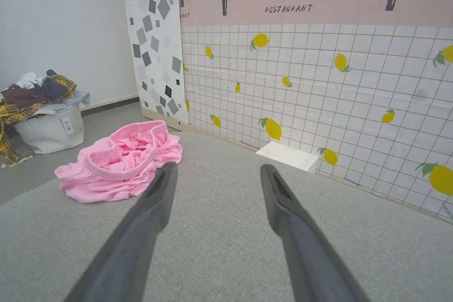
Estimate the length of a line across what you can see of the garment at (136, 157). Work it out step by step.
Physical size: about 22.3 cm
Edges: (67, 195), (176, 136)
Apparent size = sqrt((176 - 67)^2 + (195 - 136)^2) = 124 px
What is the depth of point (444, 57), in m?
0.542
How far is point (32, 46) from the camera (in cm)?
141.9
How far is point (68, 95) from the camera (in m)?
1.239
